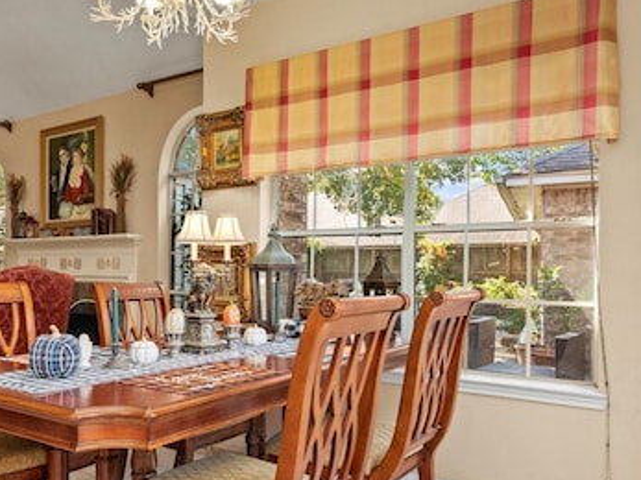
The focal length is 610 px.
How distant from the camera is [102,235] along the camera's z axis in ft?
17.3

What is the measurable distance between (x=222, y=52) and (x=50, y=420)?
10.1 feet

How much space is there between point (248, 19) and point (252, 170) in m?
0.97

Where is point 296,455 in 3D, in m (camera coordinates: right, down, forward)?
(-0.06, 0.49, 1.36)

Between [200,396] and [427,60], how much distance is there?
7.39 ft

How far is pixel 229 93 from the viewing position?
3.95 meters

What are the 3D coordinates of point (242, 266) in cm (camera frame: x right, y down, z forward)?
(-50, 17, 385)

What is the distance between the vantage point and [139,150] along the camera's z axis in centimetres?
534

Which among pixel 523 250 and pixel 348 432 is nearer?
pixel 348 432

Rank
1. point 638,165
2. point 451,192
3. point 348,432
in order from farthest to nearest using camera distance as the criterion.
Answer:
point 451,192, point 638,165, point 348,432

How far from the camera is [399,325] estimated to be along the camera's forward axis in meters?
3.37

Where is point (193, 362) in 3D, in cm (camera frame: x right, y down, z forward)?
(-44, 43, 206)

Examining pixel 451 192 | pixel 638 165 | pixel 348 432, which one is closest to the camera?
pixel 348 432

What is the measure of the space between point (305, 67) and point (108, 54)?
248cm

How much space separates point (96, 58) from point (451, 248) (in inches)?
145

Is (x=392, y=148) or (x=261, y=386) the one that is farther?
(x=392, y=148)

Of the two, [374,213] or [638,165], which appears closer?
[638,165]

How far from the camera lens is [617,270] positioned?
281 cm

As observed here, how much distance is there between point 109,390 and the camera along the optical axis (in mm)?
1594

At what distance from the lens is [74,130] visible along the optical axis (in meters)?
5.80

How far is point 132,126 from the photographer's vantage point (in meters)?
5.41

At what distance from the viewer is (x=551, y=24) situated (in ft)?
9.58

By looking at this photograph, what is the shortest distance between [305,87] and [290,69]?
0.16 metres
